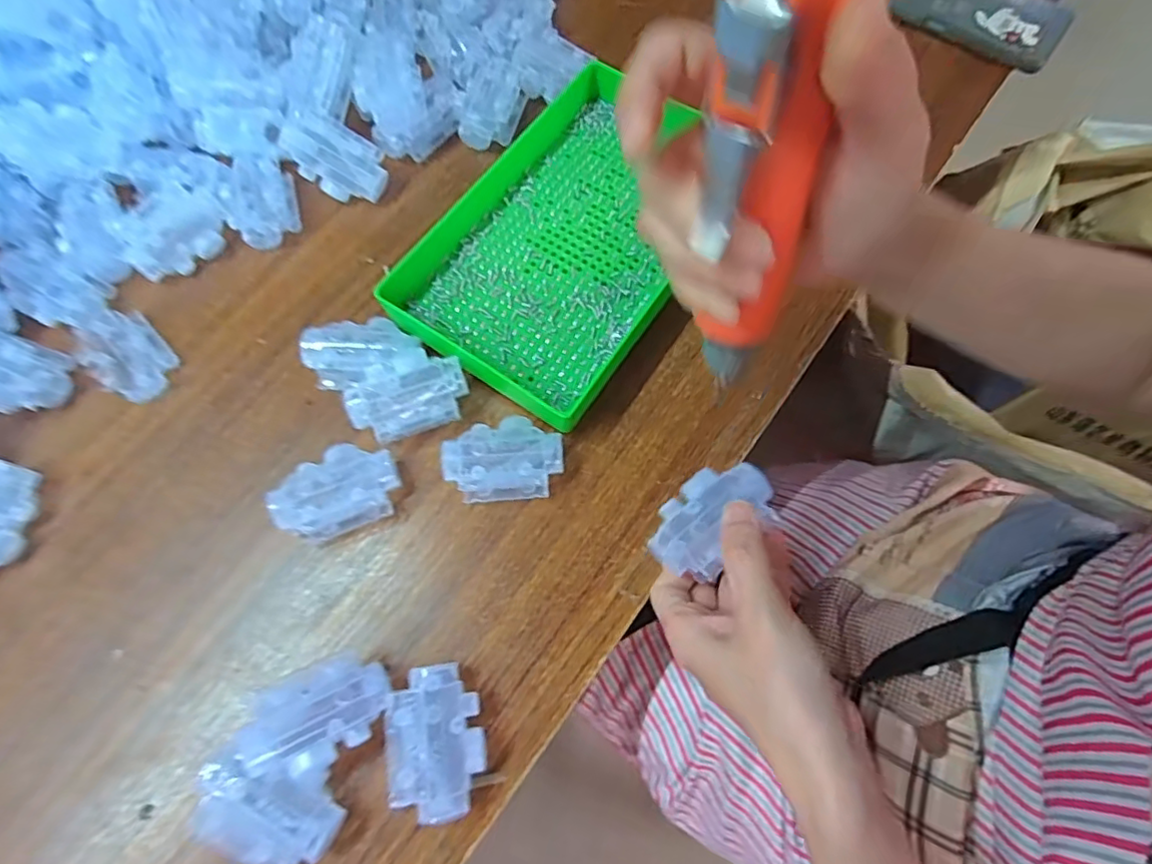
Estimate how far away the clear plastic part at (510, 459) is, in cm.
36.1
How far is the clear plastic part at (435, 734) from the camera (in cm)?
30.7
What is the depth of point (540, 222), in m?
0.40
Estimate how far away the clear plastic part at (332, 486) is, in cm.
35.2
